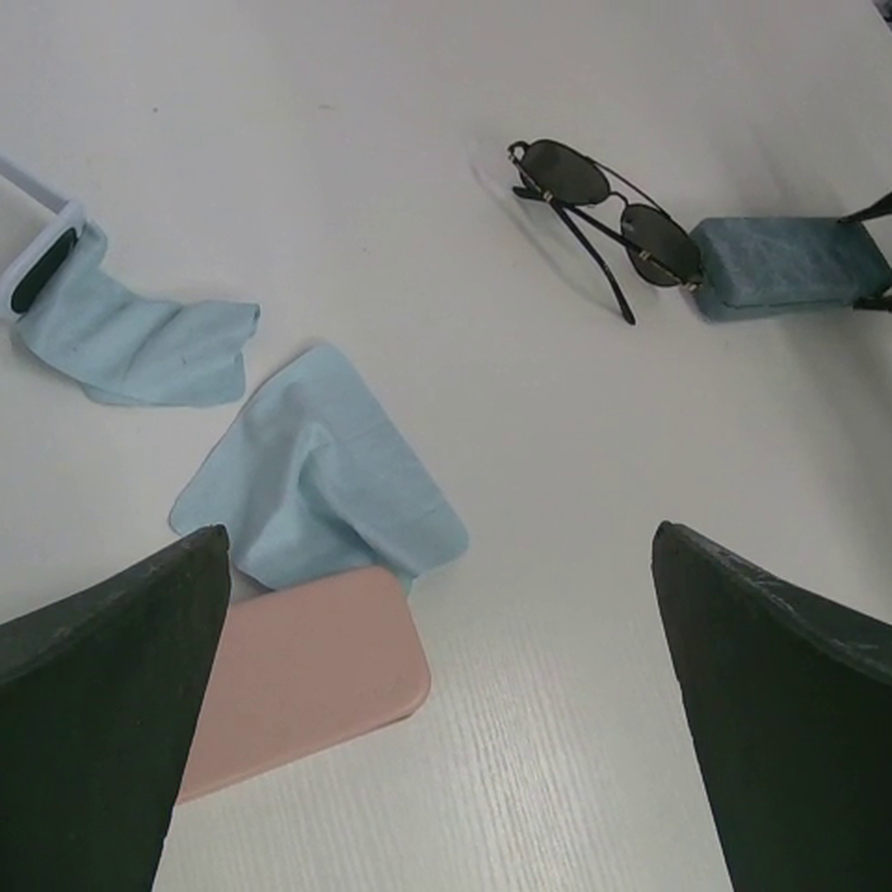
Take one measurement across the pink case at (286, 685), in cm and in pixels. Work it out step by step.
Actual span ≈ 6.8 cm
Edge pixels: (254, 599), (312, 752)
Span in pixels = √((312 - 254)² + (752 - 599)²) = 164 px
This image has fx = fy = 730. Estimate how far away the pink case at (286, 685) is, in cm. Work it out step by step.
Depth = focal length · actual span / span in pixels = 730 · 6.8 / 164 = 30.3 cm
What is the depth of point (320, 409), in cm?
38.6
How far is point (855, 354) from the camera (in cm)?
53.5
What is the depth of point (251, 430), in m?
0.368
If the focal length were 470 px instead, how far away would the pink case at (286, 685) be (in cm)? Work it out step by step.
Depth = focal length · actual span / span in pixels = 470 · 6.8 / 164 = 19.5 cm
